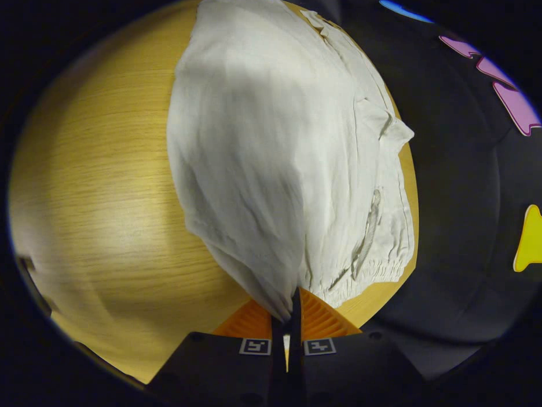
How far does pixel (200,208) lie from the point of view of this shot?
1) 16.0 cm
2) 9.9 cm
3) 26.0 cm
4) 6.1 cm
2
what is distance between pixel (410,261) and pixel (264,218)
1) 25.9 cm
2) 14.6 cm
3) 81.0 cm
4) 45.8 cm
4
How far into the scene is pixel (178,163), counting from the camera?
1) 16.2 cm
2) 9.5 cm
2
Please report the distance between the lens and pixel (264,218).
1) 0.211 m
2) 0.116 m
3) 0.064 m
2
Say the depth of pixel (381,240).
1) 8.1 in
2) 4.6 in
1
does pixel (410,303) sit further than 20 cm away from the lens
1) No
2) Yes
2
